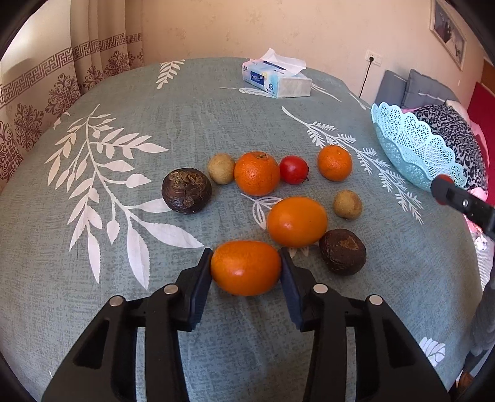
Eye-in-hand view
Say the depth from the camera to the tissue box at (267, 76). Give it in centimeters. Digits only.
28.9
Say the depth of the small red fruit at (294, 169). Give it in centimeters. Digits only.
16.5
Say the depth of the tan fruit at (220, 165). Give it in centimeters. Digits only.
15.7
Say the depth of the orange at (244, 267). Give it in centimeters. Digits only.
9.5
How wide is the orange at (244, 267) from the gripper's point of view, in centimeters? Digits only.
3.9
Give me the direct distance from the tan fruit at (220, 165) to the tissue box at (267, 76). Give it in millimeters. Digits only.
247
